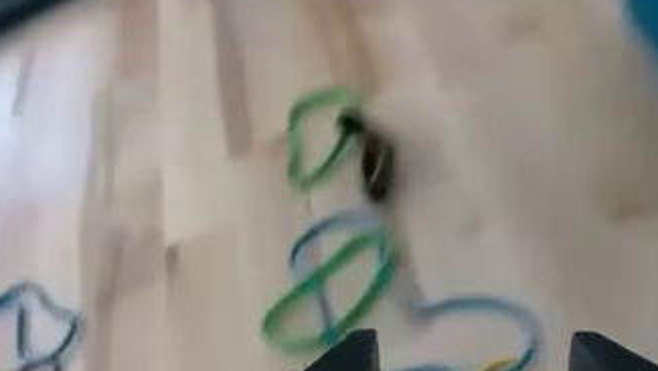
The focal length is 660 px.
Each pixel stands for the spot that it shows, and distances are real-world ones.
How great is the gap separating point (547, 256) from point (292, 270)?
12.5 centimetres

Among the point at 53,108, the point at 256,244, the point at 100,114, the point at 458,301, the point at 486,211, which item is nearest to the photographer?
the point at 458,301

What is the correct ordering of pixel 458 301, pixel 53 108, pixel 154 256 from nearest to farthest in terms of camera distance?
pixel 458 301
pixel 154 256
pixel 53 108

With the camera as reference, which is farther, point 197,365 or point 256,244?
point 256,244

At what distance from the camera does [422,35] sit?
0.395m

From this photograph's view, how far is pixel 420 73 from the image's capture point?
1.230 ft

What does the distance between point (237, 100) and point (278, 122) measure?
0.044 metres

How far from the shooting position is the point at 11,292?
16.17 inches

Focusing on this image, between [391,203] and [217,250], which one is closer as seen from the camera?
[391,203]

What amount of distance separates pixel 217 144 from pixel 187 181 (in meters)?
0.029

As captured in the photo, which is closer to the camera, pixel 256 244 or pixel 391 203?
pixel 391 203

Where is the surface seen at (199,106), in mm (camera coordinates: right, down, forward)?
(-82, -50, 445)

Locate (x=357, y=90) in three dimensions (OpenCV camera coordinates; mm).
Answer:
(18, -55, 389)

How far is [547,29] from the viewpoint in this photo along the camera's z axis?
0.354 metres

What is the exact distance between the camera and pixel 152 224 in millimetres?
395

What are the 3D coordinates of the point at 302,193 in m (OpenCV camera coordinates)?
(-0.013, 0.005, 0.357)

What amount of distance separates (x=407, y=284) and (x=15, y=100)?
0.396 meters

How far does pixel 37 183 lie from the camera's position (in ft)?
1.541

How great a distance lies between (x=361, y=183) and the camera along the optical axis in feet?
1.128

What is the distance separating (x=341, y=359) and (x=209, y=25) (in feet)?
1.443

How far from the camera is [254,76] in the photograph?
17.31 inches

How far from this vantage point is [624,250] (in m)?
0.258

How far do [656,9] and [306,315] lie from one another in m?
0.211
